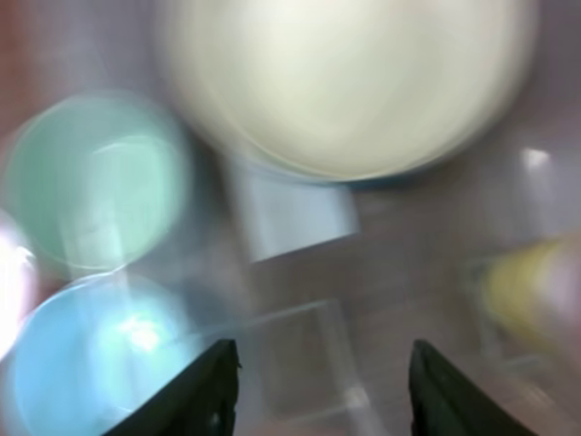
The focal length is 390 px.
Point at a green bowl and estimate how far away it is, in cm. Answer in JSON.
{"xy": [96, 177], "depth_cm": 29.9}
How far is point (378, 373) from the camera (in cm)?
27.4
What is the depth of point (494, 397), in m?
0.269
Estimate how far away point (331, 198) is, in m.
0.287
